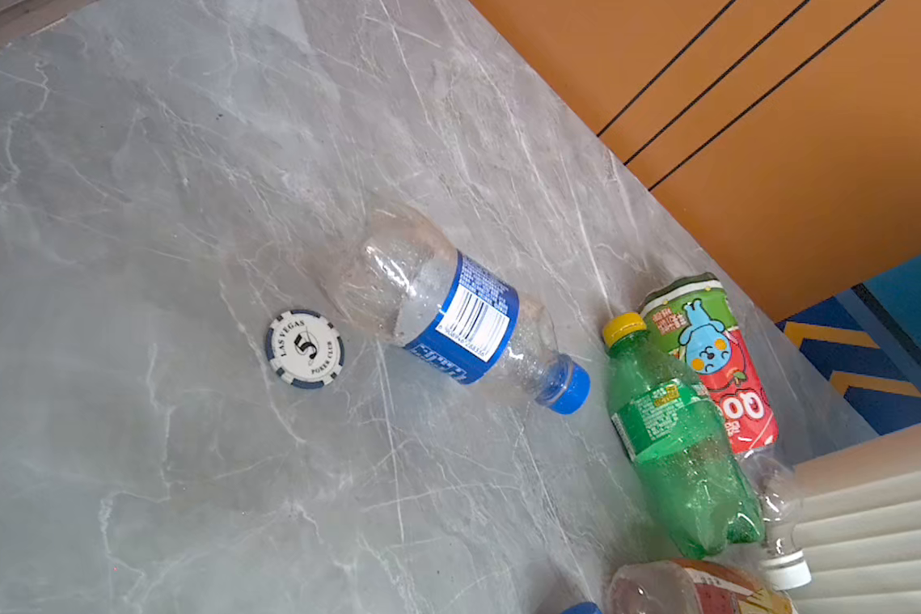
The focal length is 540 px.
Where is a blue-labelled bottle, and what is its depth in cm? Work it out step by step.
Pixel: (406, 289)
Edges: (431, 363), (497, 277)
Apparent size = sqrt((497 - 431)**2 + (363 - 277)**2) = 108 px
True size ~ 5.3 cm
Distance = focal length * true size / apparent size = 540 * 5.3 / 108 = 26.5 cm
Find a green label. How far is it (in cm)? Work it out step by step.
Pixel: (665, 420)
Edges: (622, 441), (709, 399)
Apparent size = sqrt((709 - 622)**2 + (441 - 399)**2) = 97 px
True size ~ 5.9 cm
Distance = focal length * true size / apparent size = 540 * 5.9 / 97 = 32.8 cm
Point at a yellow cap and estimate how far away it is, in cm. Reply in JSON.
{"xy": [627, 322], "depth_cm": 38.8}
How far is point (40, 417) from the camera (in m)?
0.209
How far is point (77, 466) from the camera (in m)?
0.209
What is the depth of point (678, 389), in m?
0.347
